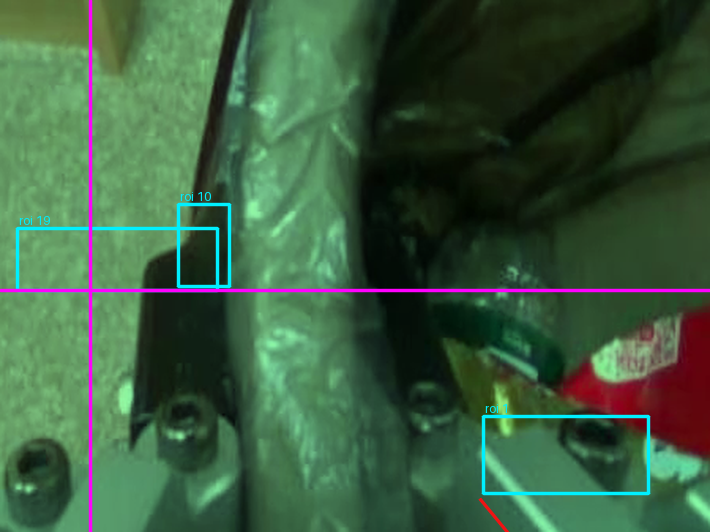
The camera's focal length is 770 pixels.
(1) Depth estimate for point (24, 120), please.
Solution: 48.1 cm
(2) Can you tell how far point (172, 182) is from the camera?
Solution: 47.3 cm
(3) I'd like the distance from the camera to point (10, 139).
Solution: 47.6 cm
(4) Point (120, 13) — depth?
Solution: 47.6 cm
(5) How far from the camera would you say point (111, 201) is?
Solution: 46.6 cm
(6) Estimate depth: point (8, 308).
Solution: 43.7 cm
